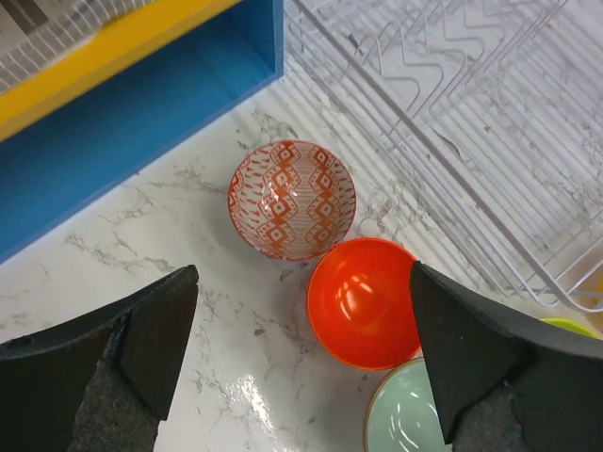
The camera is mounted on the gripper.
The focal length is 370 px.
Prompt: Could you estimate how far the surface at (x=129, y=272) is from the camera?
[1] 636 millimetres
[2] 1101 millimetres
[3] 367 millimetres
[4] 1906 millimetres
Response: 3

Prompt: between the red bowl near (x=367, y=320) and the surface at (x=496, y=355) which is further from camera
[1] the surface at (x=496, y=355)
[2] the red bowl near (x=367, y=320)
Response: 2

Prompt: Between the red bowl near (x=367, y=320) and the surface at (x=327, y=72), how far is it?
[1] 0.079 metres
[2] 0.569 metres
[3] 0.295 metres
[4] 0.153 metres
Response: 3

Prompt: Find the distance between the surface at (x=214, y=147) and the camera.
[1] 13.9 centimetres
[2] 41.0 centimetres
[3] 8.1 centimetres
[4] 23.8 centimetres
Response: 2

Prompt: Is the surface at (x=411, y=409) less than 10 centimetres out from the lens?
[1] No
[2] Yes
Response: 1

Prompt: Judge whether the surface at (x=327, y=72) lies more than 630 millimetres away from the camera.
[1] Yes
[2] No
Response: 2

